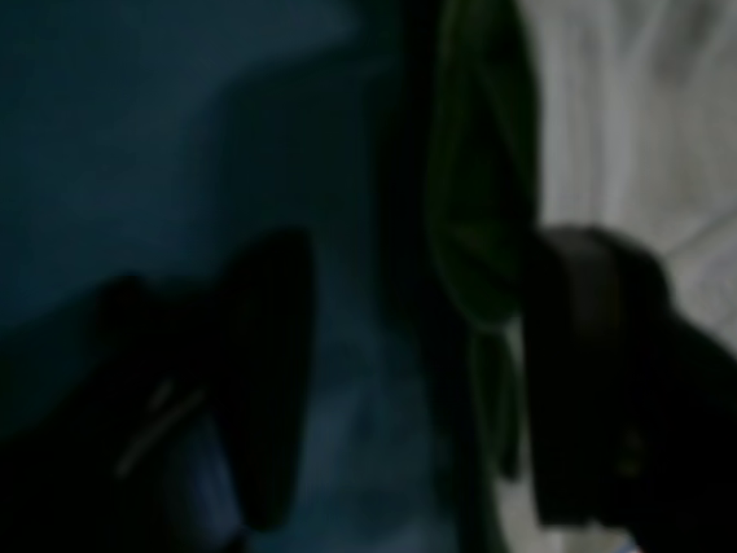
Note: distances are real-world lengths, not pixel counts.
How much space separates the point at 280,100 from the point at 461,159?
0.119 feet

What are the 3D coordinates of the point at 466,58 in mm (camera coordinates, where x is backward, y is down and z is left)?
(-134, -40, -19)

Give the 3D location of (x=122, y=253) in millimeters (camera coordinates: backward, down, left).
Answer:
(-114, -3, 37)

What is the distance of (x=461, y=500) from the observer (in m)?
0.172

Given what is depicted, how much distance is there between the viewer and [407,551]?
0.166 m

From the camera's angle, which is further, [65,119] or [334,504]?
[334,504]

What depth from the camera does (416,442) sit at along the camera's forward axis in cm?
15.9

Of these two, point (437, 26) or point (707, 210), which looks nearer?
point (437, 26)

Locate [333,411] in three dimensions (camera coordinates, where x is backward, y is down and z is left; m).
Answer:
(-0.145, 0.028, 0.007)

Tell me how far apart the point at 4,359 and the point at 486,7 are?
0.100 meters

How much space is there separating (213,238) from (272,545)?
0.218 feet

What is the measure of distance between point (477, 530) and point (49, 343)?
11.8cm

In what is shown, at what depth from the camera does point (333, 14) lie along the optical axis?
4.88 inches

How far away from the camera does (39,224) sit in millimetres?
106

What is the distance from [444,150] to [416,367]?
0.155 feet

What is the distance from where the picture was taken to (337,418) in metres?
0.145

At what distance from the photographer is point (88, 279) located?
11.2cm

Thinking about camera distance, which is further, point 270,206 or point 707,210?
point 707,210

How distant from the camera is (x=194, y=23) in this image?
0.112 meters

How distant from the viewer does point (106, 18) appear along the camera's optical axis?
0.344ft

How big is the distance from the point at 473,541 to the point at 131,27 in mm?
141
